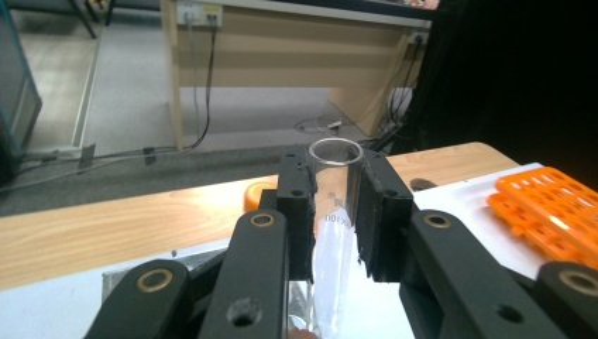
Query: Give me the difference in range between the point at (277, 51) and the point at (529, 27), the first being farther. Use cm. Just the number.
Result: 39
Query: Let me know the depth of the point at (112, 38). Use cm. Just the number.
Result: 278
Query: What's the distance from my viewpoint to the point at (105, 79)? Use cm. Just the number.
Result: 208
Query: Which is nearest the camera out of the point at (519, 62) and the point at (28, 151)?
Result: point at (519, 62)
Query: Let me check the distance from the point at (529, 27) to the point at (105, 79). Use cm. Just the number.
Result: 236
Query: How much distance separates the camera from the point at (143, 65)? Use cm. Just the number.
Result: 239
